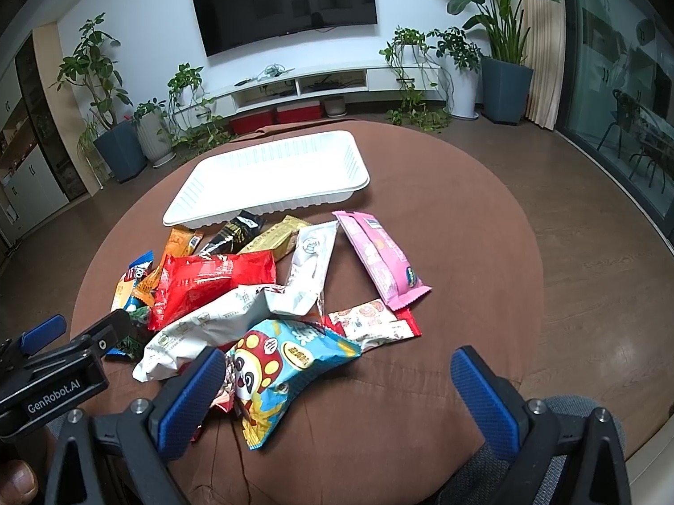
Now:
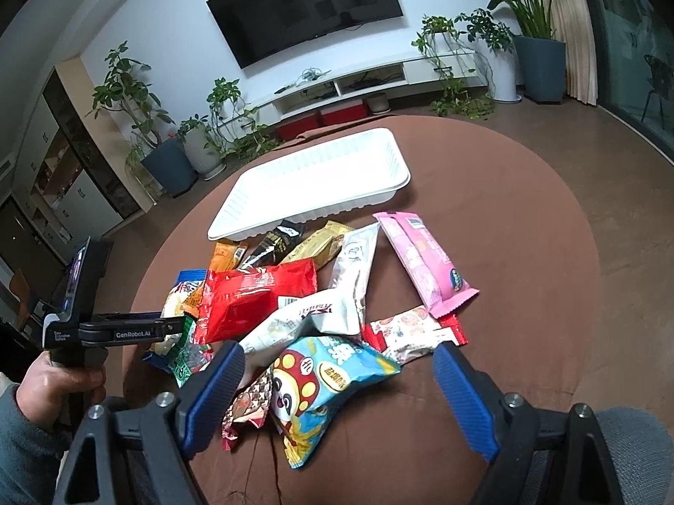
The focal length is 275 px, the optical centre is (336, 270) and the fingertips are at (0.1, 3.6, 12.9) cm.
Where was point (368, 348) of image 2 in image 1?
[330, 334]
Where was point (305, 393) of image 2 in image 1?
[268, 370]
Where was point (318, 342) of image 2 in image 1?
[283, 324]
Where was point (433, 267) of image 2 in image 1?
[390, 263]
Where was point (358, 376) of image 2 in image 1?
[321, 355]
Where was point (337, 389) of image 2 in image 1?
[300, 366]
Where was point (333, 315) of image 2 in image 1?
[291, 305]
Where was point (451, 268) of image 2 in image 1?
[407, 265]
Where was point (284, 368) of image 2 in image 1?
[247, 347]
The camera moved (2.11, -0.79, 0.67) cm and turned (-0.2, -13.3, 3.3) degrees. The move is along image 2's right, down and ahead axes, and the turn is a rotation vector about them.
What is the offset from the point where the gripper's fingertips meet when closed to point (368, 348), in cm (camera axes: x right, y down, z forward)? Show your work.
In image 1: (330, 334)
Lens distortion: small
Without the rotation = (330, 334) rotated by (0.2, 13.3, -3.3) degrees = (398, 333)
Parallax in x = 398 - 368 = 30 px
Pixels from centre = 398 - 336 = 62 px
Depth = (focal length × move right - pixels from centre × move ahead) / parallax = (275 × 2.11 - 62 × 0.67) / 30 = (580.25 - 41.54) / 30 = 538.71 / 30 = 18.0 cm
Right of the camera ≈ 2.2 cm
Down from the camera ≈ 5.3 cm
From the fingertips = (right, down, depth) - fingertips = (2.2, 5.3, 18.0) - (0.1, 3.6, 12.9) = (2.1, 1.7, 5.1) cm
Would closing now pinch that exact spot? no
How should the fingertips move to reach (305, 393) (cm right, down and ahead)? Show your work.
In image 1: (268, 370)
Lens distortion: small
Without the rotation = (268, 370) rotated by (0.2, 13.3, -3.3) degrees = (339, 368)
Parallax in x = 339 - 305 = 34 px
Pixels from centre = 339 - 336 = 3 px
Depth = (focal length × move right - pixels from centre × move ahead) / parallax = (275 × 2.11 - 3 × 0.67) / 34 = (580.25 - 2.01) / 34 = 578.24 / 34 = 17.0 cm
Right of the camera ≈ -2.1 cm
Down from the camera ≈ 8.3 cm
From the fingertips = (right, down, depth) - fingertips = (-2.1, 8.3, 17.0) - (0.1, 3.6, 12.9) = (-2.2, 4.7, 4.1) cm
Would closing now pinch that exact spot? no
